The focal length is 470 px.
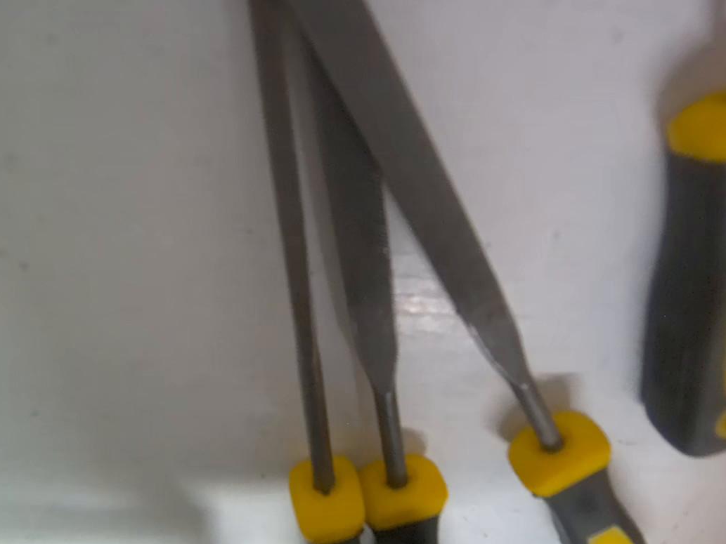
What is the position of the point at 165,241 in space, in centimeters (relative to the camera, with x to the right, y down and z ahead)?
(-2.8, -0.4, 6.5)

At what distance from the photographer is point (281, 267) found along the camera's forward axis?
0.232 ft

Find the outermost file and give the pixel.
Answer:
(310,374)

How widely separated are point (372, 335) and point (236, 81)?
3.9 centimetres

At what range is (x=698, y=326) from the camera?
79 mm

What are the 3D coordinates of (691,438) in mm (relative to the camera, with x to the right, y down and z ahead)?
(58, 28, 88)

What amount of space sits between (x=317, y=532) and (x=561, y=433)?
48mm

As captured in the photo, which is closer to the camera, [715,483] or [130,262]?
[130,262]

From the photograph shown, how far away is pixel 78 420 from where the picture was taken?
0.244 feet

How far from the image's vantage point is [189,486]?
0.085 m

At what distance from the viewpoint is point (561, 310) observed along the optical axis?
0.280ft

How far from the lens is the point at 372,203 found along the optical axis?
0.066 m

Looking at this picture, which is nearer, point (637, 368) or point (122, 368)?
point (122, 368)

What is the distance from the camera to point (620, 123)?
2.87 inches

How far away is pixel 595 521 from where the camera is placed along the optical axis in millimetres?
92

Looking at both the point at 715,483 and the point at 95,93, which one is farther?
the point at 715,483

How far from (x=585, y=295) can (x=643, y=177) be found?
0.019 metres
